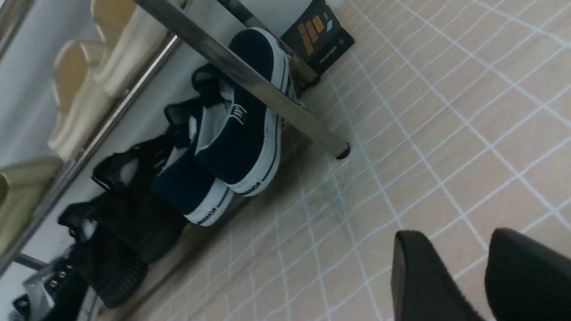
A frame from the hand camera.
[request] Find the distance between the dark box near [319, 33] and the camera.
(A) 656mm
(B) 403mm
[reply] A
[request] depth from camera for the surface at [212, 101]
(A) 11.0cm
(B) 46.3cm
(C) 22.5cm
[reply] B
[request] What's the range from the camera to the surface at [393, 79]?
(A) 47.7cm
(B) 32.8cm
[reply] A
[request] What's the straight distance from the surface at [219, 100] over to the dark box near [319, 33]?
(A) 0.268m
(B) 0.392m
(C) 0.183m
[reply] A
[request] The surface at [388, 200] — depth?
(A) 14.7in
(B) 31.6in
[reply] A
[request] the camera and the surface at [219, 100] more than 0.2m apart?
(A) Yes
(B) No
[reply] A
